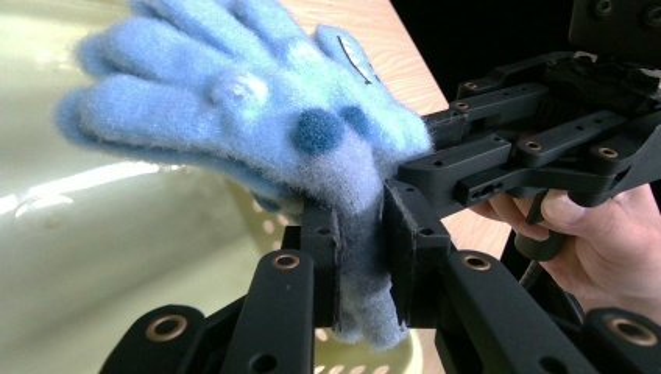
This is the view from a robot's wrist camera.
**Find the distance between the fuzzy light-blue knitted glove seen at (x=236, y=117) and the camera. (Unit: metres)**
0.083 metres

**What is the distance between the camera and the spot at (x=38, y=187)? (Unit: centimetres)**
16.1 centimetres

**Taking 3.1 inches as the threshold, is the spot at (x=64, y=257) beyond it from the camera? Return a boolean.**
True

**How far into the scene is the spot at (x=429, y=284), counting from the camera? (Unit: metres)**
0.073 metres

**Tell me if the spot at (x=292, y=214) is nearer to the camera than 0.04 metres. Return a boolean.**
False

